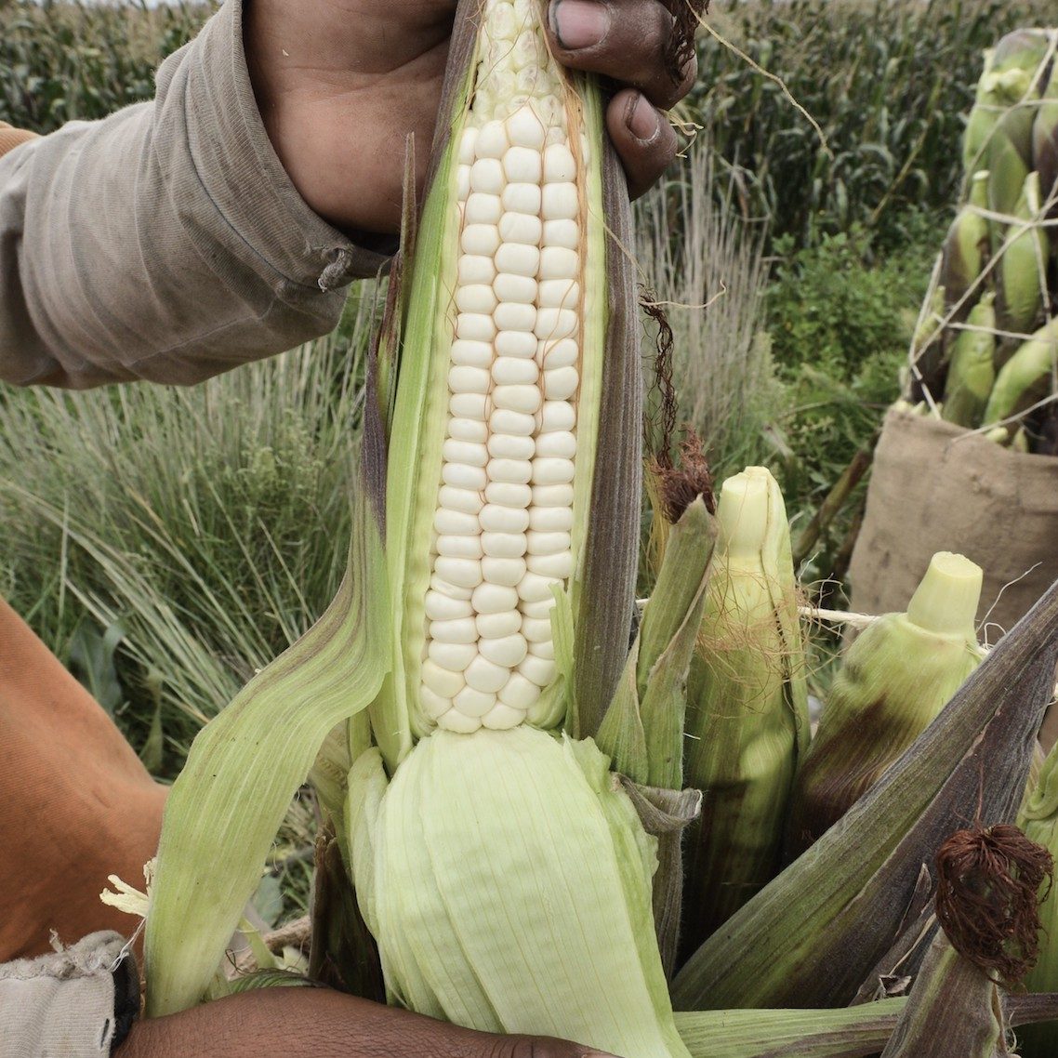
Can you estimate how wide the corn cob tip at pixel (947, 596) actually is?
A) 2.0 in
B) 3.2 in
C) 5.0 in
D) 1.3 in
D
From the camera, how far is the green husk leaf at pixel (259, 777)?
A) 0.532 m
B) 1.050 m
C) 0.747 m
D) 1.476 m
A
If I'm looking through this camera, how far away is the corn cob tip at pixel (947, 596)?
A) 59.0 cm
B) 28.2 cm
A
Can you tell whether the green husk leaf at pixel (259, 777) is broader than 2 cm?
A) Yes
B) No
A
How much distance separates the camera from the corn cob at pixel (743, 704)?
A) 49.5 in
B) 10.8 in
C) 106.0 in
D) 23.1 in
D
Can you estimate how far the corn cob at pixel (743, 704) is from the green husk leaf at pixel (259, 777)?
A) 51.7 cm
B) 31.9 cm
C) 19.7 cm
C
